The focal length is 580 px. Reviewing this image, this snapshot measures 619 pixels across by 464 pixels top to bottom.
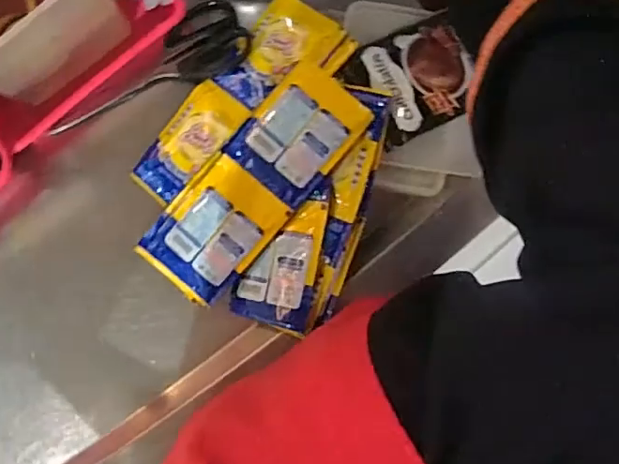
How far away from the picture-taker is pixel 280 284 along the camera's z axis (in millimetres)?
470

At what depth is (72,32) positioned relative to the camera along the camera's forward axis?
0.415 meters

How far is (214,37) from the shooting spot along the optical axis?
487 millimetres

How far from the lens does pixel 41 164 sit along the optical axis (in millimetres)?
518

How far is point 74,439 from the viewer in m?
0.506
